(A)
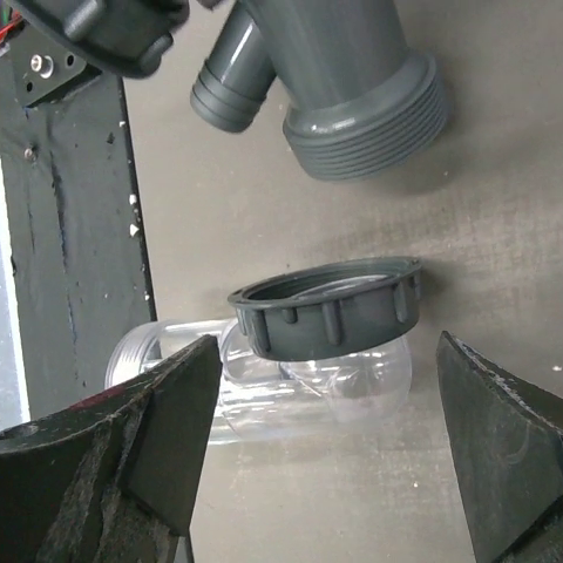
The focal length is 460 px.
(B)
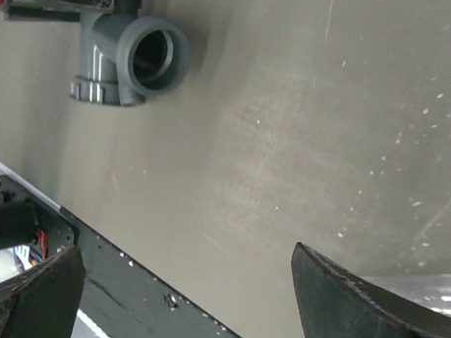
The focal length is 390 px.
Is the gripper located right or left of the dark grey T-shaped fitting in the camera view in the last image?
Right.
